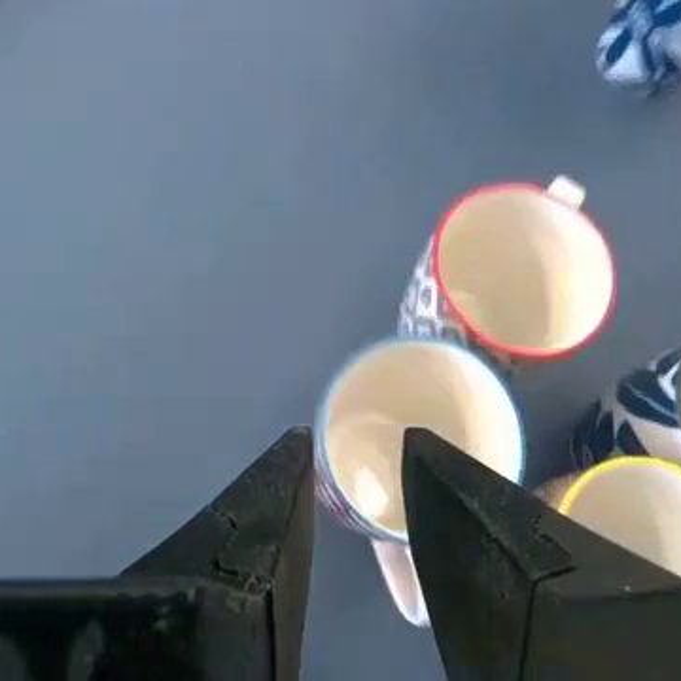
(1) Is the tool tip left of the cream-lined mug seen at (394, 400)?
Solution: yes
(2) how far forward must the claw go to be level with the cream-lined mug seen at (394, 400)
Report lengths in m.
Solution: about 0.152 m
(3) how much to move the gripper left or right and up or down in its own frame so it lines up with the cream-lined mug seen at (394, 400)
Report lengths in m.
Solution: right: 0.029 m and down: 0.060 m
